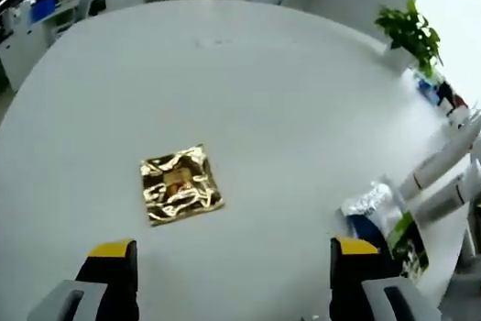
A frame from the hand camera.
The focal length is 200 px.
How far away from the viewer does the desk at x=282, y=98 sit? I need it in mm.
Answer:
253 millimetres.
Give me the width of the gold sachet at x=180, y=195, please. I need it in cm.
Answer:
6.5 centimetres.
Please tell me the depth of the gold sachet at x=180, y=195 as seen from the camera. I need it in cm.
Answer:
16.0 centimetres.
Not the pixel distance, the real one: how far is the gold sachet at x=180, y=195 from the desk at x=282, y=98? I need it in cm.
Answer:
18.8 centimetres.
